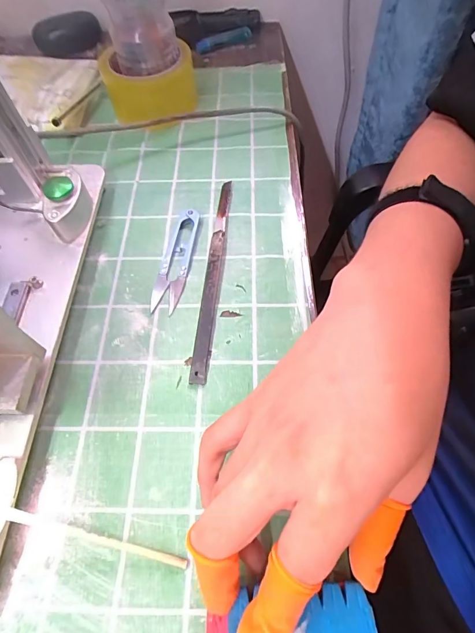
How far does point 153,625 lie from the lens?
0.194m

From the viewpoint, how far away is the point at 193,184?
1.172 ft

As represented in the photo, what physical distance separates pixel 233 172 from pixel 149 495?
0.292 m

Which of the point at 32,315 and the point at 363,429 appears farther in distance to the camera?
the point at 32,315

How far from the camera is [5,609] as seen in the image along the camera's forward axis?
0.200 metres

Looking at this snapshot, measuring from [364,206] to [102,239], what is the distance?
29.3 centimetres

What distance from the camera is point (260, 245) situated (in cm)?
31.5

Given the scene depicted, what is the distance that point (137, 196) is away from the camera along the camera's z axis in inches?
13.86

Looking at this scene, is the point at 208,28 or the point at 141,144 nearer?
the point at 141,144

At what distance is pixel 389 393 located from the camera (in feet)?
0.486

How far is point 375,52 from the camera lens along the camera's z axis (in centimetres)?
49.5

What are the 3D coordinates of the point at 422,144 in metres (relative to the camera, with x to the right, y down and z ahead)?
(0.144, -0.134, 0.283)

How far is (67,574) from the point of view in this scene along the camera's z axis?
20.7 cm

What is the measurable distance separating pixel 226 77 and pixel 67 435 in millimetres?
430

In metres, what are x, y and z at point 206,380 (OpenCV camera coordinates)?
(-0.022, 0.045, 0.257)

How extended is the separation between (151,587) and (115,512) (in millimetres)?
46

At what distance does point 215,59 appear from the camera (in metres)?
0.473

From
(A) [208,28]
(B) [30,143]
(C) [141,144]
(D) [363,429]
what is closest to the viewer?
(D) [363,429]

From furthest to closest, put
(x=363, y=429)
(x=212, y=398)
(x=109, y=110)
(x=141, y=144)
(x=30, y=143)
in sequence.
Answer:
(x=109, y=110), (x=141, y=144), (x=30, y=143), (x=212, y=398), (x=363, y=429)

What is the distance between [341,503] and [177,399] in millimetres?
144

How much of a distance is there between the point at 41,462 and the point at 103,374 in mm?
67

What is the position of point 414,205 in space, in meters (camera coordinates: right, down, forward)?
(0.112, -0.070, 0.231)

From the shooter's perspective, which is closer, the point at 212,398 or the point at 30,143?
the point at 212,398
